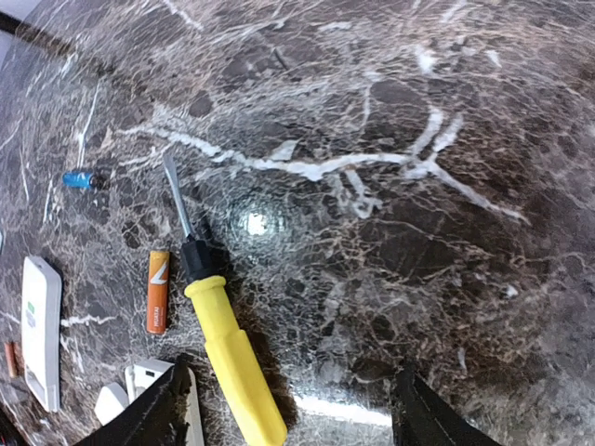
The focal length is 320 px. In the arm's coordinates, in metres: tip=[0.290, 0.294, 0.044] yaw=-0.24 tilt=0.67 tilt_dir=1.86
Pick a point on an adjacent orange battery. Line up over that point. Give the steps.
Adjacent orange battery: pixel (156, 291)
Spot straight below the gripper: (318, 358)
Gap right in the image ~ -0.081 m
Gap up in the image ~ 0.025 m
Image right, in the arm's axes = (cos(yaw), sin(yaw)) = (cos(-0.24), sin(-0.24)) = (0.971, -0.238)
Image up, in the arm's axes = (-sin(yaw), cos(yaw)) = (0.238, 0.971)
Move = gap right * image right + gap up * image up = -0.081 * (0.971, -0.238) + 0.025 * (0.238, 0.971) = (-0.073, 0.044) m
Target = tip + move = (0.290, 0.294) + (-0.073, 0.044) = (0.217, 0.338) m
Distance to move = sqrt((-0.073)**2 + 0.044**2) = 0.085 m
Lined up to begin with (within 0.02 m)? 0.085 >= 0.02, so no
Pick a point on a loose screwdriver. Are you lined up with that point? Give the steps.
Loose screwdriver: pixel (228, 348)
Spot straight below the gripper: (318, 358)
Gap right in the image ~ -0.035 m
Gap up in the image ~ 0.004 m
Image right, in the arm's axes = (cos(yaw), sin(yaw)) = (cos(-0.24), sin(-0.24)) = (0.971, -0.238)
Image up, in the arm's axes = (-sin(yaw), cos(yaw)) = (0.238, 0.971)
Move = gap right * image right + gap up * image up = -0.035 * (0.971, -0.238) + 0.004 * (0.238, 0.971) = (-0.033, 0.012) m
Target = tip + move = (0.290, 0.294) + (-0.033, 0.012) = (0.257, 0.306) m
Distance to move = sqrt((-0.033)**2 + 0.012**2) = 0.035 m
Lined up (within 0.02 m)? 0.035 >= 0.02, so no
